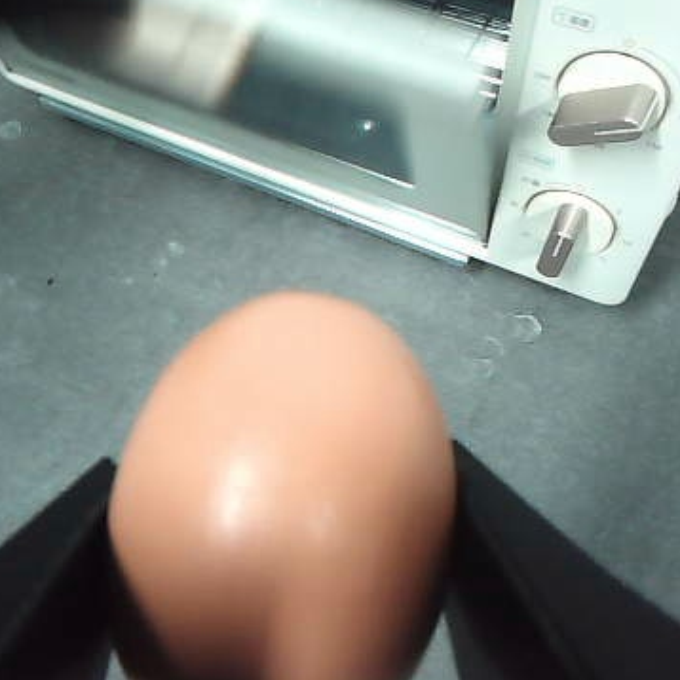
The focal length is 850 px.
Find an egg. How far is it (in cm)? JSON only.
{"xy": [283, 500], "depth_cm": 8.7}
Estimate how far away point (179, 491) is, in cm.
9.0
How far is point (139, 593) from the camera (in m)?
0.09
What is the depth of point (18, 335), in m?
0.44
